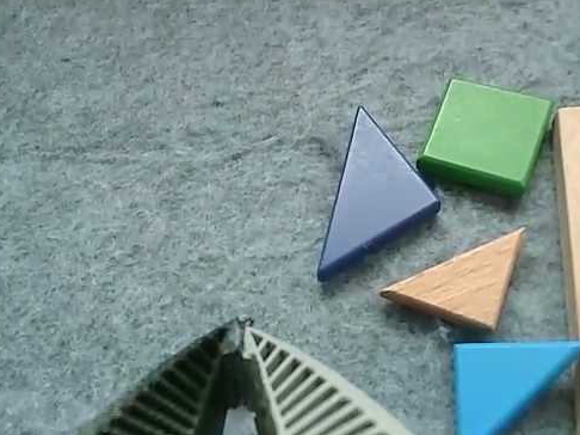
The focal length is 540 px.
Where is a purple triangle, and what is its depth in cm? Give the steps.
Pixel: (372, 197)
Endpoints: (337, 193), (432, 216)
Span in pixels = sqrt((432 - 337)^2 + (216 - 193)^2) = 98 px
Physical span: about 3.1 cm
Distance = focal length * physical span / span in pixels = 540 * 3.1 / 98 = 17.1 cm
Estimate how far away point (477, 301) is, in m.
0.16
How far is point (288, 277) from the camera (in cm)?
18.1
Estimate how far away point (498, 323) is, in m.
0.16
